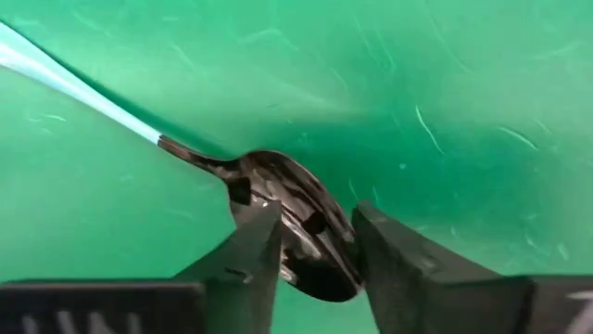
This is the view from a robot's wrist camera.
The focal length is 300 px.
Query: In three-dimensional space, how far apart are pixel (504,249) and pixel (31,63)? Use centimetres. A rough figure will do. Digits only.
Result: 21
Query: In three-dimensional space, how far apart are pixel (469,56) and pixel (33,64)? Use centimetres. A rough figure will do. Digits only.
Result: 18
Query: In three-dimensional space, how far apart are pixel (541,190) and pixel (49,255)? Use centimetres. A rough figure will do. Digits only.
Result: 24
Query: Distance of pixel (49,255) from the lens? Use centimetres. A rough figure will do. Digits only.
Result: 17
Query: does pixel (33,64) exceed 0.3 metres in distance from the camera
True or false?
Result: false
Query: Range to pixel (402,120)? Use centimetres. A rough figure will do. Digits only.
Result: 11
